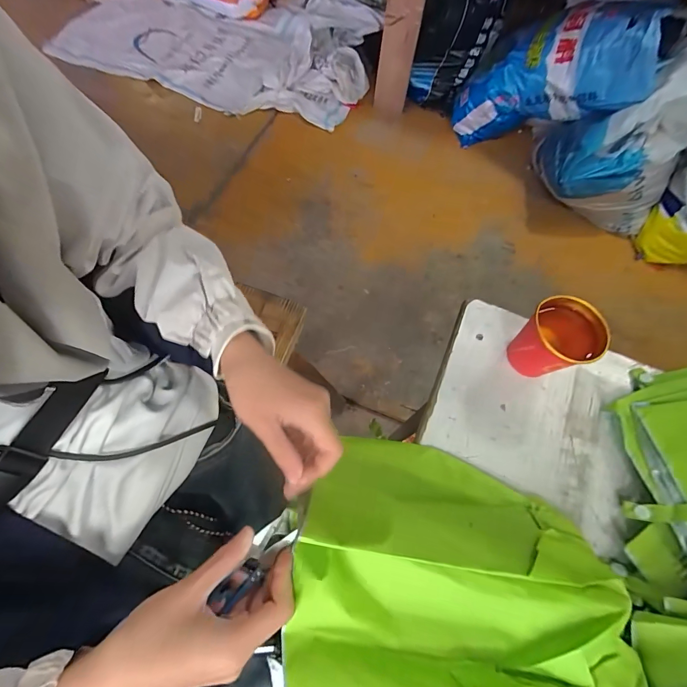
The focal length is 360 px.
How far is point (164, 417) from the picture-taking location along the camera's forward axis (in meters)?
0.342

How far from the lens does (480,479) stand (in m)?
0.376

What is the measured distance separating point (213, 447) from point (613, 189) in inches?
60.72

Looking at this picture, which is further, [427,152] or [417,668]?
[427,152]

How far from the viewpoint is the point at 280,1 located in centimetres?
200.2

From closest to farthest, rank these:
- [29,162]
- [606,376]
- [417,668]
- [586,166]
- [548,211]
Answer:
[29,162]
[417,668]
[606,376]
[586,166]
[548,211]

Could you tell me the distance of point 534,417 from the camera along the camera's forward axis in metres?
0.409

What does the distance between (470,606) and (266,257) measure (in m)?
1.244

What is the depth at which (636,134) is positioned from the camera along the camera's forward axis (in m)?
1.168

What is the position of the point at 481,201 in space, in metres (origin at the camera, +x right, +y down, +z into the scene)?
(0.557, -0.571, 1.455)

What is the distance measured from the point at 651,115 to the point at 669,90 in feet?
0.351

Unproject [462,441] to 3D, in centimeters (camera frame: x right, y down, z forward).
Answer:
(13.2, 10.9, 39.9)

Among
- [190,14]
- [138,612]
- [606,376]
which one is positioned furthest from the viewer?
[190,14]

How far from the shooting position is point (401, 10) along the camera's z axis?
1.316 m

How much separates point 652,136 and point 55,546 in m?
1.766

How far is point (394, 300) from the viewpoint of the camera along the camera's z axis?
131.1 cm

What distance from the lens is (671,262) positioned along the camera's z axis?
1.356 metres

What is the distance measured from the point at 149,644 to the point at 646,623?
0.381m

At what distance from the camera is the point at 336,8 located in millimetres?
1978

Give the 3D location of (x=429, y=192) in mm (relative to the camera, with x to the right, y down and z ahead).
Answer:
(352, -614, 1470)

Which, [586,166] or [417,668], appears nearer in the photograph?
[417,668]

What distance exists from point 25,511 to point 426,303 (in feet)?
3.857
